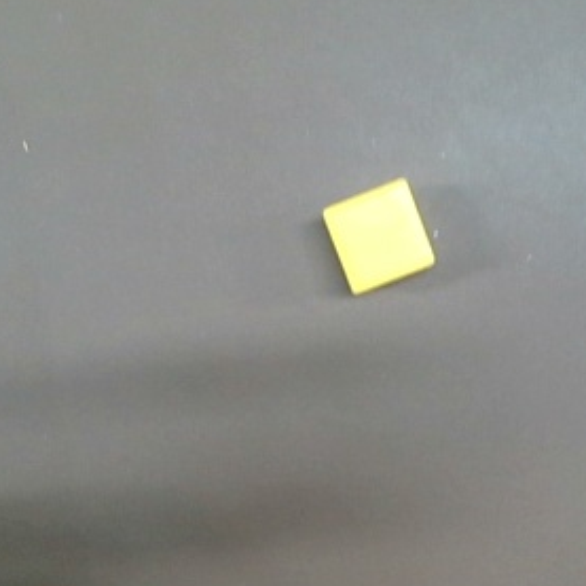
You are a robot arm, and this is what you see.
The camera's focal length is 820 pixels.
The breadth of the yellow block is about 5.1 centimetres.
